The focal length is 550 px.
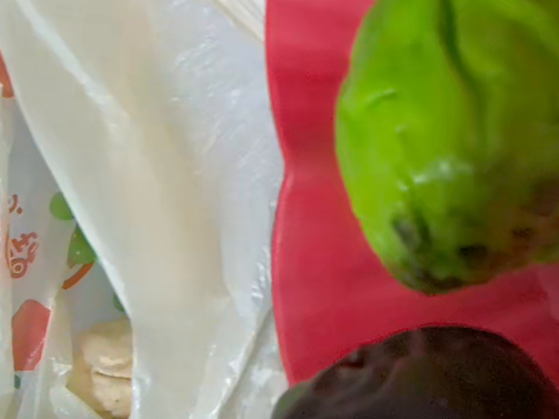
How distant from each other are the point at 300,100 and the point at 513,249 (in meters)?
0.083

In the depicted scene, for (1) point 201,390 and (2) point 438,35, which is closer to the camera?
(2) point 438,35

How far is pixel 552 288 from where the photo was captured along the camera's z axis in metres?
0.134

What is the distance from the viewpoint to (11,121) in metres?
0.313

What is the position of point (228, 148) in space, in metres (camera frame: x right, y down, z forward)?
(-0.017, -0.022, 0.220)

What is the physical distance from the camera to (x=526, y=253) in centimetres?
8.3

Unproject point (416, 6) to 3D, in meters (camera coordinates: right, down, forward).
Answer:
(0.021, -0.029, 0.081)

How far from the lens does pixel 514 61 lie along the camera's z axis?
0.230 ft

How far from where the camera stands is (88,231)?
0.211 m

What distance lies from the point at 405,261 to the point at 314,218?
0.209 ft

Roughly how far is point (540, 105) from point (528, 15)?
0.041 feet

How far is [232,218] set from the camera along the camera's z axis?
22.1 cm

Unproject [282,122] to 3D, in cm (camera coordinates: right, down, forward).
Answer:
(0.2, -2.2, 15.3)

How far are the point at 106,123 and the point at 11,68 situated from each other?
0.038m

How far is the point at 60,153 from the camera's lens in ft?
0.715

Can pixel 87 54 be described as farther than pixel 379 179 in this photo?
Yes

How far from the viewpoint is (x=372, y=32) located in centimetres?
9.0

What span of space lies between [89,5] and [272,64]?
107 millimetres

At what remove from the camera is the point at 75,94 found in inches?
8.80

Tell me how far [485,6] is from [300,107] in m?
0.080
